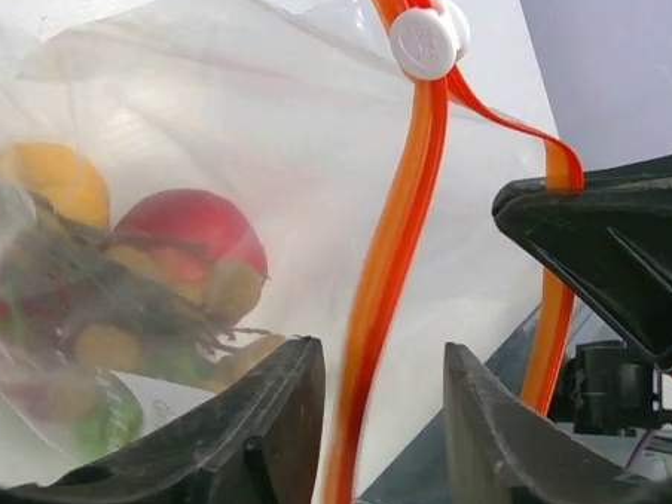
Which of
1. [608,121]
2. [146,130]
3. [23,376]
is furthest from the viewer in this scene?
[608,121]

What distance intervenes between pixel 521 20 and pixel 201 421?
0.74 m

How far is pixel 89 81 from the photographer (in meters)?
0.37

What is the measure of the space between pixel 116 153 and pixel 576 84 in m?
0.58

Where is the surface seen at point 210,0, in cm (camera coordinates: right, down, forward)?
(-8.0, -16.2, 43.2)

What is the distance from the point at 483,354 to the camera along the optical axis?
60.2 centimetres

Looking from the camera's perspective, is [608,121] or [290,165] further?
[608,121]

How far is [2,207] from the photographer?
12.55 inches

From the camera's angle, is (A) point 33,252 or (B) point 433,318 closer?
(A) point 33,252

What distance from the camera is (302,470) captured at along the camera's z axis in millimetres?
128

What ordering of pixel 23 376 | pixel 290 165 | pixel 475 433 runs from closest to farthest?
pixel 475 433
pixel 23 376
pixel 290 165

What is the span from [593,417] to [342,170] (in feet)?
0.98

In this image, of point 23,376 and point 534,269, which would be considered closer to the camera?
point 23,376

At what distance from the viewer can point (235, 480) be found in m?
0.08

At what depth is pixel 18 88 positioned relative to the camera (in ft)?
1.13

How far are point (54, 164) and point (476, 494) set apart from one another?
12.22 inches

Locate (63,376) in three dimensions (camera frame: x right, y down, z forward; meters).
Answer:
(-0.129, 0.060, 0.319)

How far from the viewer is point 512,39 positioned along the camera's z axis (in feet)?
2.33

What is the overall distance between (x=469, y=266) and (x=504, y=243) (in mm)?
70

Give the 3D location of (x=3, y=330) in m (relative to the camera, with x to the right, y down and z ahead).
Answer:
(-0.151, 0.037, 0.309)

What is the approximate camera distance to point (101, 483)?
69 mm

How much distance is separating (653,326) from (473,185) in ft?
1.36

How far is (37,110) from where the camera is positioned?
349 mm
